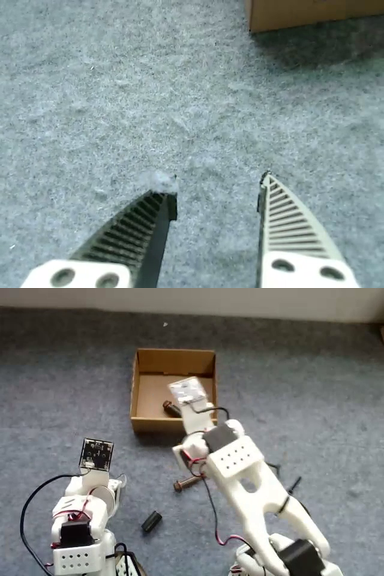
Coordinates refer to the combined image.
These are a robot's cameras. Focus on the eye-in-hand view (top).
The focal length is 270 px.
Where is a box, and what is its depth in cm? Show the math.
Location: (294, 12)
Edge pixels: (246, 16), (358, 16)
Size in pixels = 358 - 246 = 112 px
True size: about 6.6 cm
Depth = focal length * true size / size in pixels = 270 * 6.6 / 112 = 15.9 cm
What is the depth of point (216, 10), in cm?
17.9
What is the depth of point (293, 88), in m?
0.156
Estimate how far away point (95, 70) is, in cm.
18.4
